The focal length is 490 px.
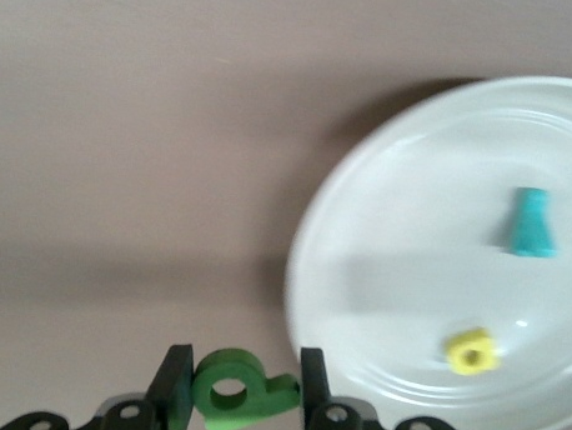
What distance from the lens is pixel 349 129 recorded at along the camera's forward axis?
22.0 cm

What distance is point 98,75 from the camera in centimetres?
20.6

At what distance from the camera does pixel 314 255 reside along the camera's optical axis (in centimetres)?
22.6

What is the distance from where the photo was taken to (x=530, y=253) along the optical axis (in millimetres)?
233

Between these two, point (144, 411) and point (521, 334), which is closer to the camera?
point (144, 411)

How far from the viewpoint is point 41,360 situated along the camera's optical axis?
260 millimetres

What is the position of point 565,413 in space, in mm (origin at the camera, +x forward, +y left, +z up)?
(265, -151, -107)

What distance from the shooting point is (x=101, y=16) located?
0.197m

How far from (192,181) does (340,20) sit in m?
0.098

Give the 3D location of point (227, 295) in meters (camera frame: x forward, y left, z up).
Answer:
(0.251, 0.030, -0.041)

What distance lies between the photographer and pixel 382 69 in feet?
0.693

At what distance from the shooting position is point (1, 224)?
0.230 m

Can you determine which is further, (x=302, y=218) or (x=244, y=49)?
(x=302, y=218)

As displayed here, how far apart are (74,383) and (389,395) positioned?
0.173 meters

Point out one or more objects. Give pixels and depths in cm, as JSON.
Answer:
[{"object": "beige plate", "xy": [415, 211], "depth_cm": 23.3}]

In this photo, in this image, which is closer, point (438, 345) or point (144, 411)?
point (144, 411)

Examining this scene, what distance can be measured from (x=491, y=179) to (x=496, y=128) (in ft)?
0.084

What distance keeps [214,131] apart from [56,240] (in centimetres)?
9.5
